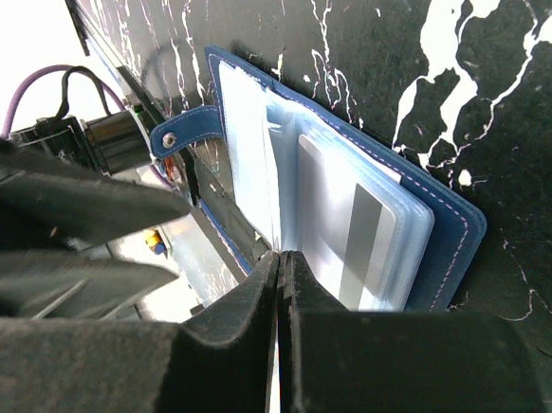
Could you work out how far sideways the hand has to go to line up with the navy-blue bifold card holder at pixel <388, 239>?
right: 0.035 meters
